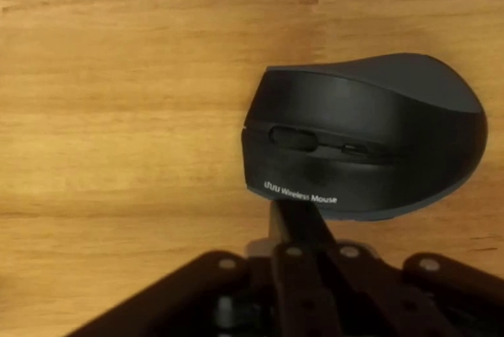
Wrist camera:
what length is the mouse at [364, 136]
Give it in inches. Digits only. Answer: 3.8
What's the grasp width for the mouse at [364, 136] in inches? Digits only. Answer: 2.5
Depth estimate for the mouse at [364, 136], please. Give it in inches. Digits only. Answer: 7.0
